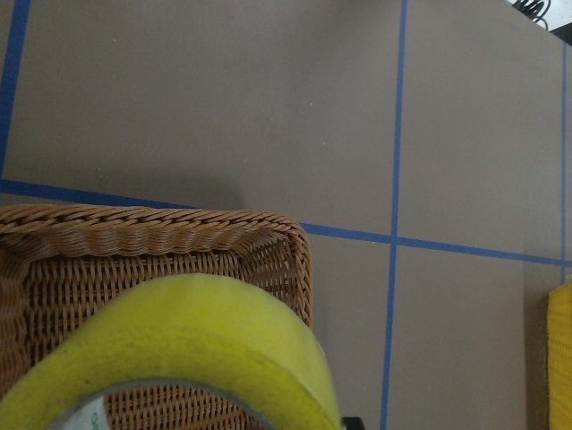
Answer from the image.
(1) Q: distance between the surface at (x=192, y=51) and the tape located at (x=186, y=340)? Answer in a sentence.
Solution: That's roughly 33.4 centimetres.
(2) Q: distance between the surface at (x=207, y=213) and the surface at (x=482, y=171)? Answer in a sentence.
Solution: That's roughly 40.8 centimetres.
(3) Q: distance between the surface at (x=200, y=108) and the surface at (x=31, y=180)? Answer in a sentence.
Solution: That's roughly 15.1 centimetres.
(4) Q: distance between the surface at (x=46, y=168) and the surface at (x=0, y=234)? Answer in a sentence.
Solution: That's roughly 8.6 centimetres.
